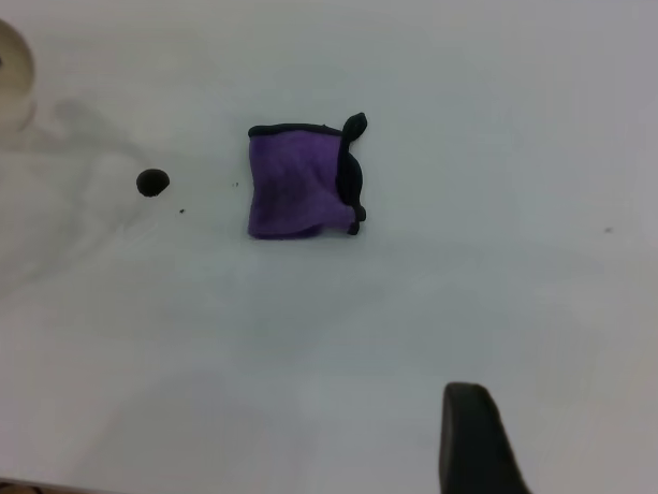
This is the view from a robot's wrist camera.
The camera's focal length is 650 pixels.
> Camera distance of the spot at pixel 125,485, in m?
0.460 meters.
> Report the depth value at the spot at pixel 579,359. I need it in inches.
19.4 inches.
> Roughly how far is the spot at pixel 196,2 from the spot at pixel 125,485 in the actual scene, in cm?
51.4 centimeters.
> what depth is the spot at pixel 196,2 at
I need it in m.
0.729 meters.
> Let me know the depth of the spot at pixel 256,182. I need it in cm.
58.4 centimeters.
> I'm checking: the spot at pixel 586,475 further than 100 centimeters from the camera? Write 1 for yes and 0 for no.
0
